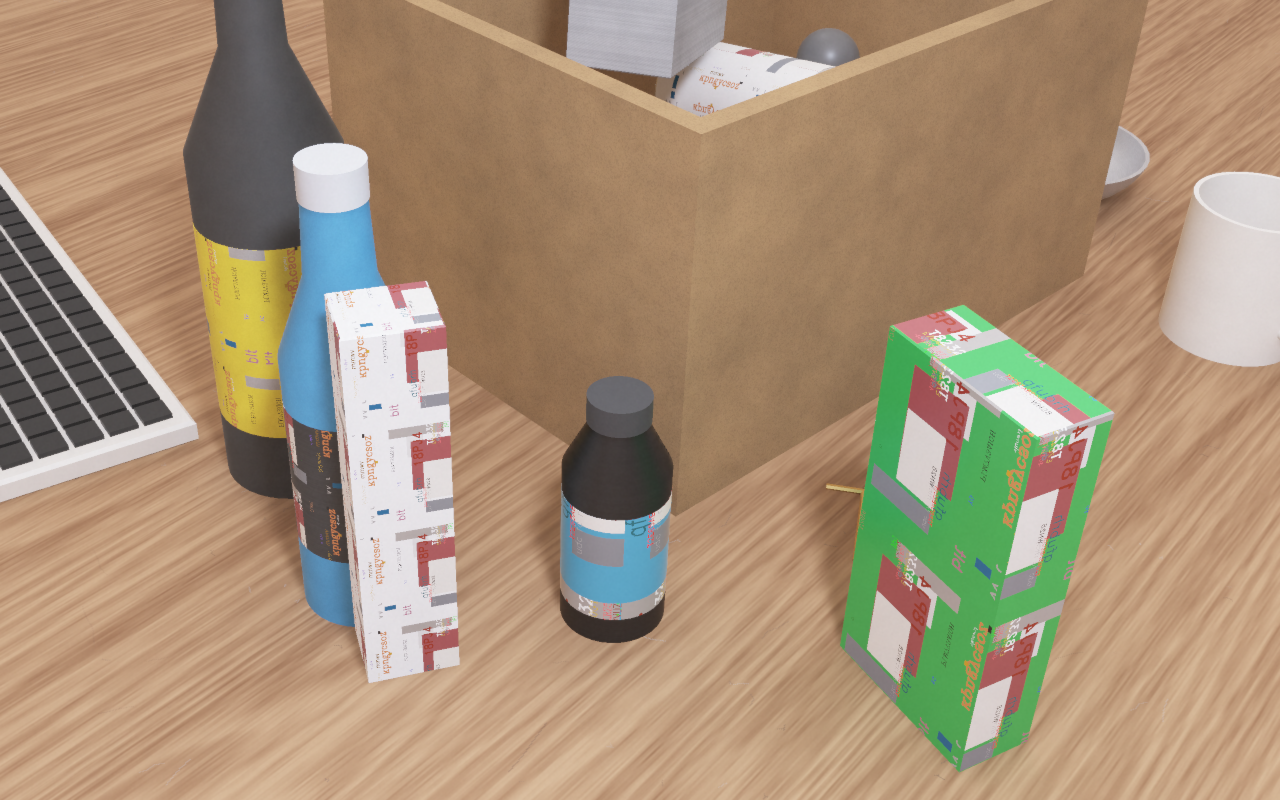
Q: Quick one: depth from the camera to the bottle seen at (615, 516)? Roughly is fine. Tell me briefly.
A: Approximately 670 mm.
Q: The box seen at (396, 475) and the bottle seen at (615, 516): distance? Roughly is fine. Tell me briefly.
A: 104 mm
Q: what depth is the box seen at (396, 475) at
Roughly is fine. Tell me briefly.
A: 625 mm from the camera.
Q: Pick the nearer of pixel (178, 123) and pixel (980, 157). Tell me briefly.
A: Pixel (980, 157).
